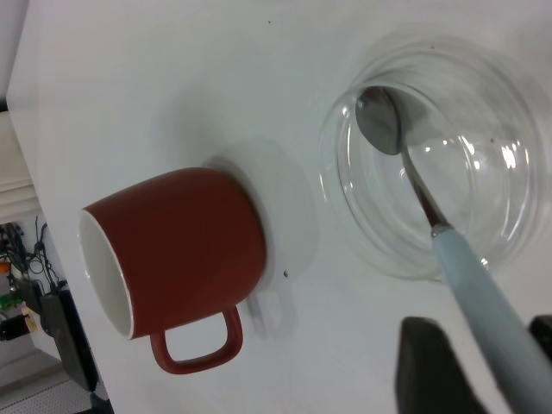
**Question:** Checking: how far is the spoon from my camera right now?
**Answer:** 10.0 cm.

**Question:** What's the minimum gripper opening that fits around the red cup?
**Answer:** 10.8 cm.

